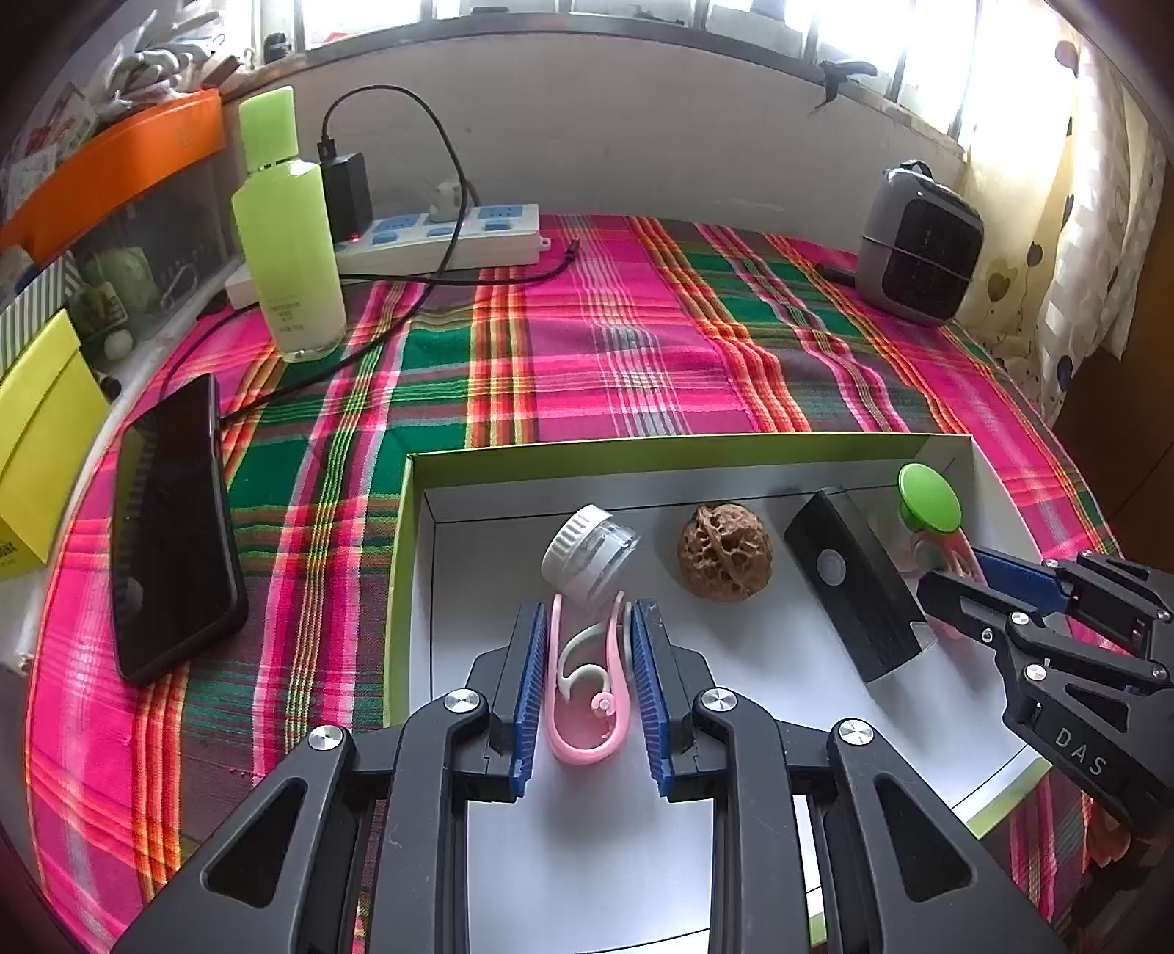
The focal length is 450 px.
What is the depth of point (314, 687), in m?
0.114
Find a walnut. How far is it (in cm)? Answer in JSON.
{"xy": [723, 548], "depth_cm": 12.6}
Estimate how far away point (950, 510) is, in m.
0.133
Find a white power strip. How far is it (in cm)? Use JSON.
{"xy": [495, 233], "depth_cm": 26.3}
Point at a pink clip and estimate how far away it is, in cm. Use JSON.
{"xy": [601, 720], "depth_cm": 10.2}
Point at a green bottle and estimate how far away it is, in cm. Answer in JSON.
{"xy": [279, 207], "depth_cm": 14.3}
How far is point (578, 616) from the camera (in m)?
0.124
